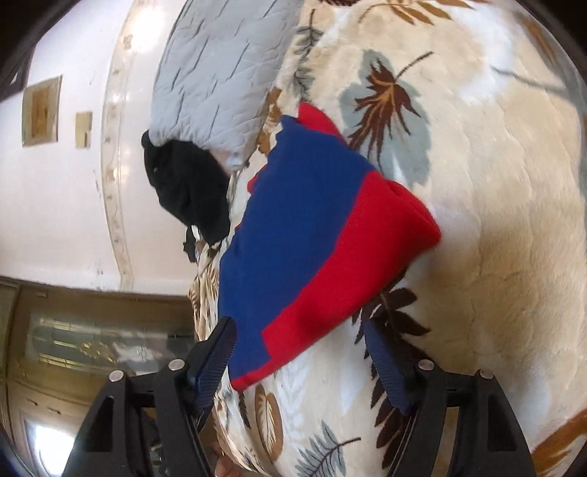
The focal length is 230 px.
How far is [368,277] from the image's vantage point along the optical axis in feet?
0.43

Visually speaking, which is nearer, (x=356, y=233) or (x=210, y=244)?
(x=356, y=233)

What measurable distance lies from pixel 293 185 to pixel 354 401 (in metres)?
0.18

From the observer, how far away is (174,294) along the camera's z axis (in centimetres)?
134.1

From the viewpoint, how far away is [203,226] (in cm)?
63.2

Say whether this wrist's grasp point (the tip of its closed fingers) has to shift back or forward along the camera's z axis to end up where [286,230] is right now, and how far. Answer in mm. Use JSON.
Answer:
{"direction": "forward", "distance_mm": 69}

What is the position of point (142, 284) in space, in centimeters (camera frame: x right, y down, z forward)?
(-103.8, 17.1, 125.3)

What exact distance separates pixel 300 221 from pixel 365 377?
0.420 feet

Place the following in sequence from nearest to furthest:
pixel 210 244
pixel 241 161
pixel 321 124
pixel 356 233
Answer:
1. pixel 356 233
2. pixel 321 124
3. pixel 241 161
4. pixel 210 244

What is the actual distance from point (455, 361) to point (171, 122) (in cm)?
60.5

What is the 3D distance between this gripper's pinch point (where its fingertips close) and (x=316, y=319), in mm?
43

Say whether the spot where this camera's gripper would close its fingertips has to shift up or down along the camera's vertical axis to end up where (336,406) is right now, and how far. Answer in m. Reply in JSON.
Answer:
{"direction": "down", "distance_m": 0.083}

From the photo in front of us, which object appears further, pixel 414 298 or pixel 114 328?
pixel 114 328

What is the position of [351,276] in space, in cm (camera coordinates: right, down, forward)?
(3.4, 1.1, 13.9)

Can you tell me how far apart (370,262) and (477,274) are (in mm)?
62

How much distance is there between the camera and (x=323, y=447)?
157mm

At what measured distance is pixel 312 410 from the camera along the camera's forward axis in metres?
0.18

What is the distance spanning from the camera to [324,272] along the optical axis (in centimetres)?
15.8

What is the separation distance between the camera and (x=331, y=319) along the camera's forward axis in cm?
15.8

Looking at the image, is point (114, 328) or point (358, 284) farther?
point (114, 328)

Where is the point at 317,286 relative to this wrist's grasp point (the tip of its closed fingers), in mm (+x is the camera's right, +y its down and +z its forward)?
(13, -16, 36)

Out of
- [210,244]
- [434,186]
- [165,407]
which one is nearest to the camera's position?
[165,407]

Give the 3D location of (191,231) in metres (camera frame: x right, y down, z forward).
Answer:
(-0.499, -0.130, 0.975)

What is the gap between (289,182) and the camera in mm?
194

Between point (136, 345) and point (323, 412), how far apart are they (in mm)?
1352

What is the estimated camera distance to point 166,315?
1243 millimetres

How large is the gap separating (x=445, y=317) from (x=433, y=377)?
0.04 meters
